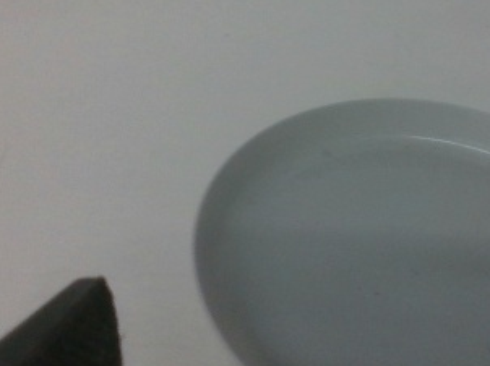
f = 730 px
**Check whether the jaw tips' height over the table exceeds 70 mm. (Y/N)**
Y

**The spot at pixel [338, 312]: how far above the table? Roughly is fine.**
0 mm

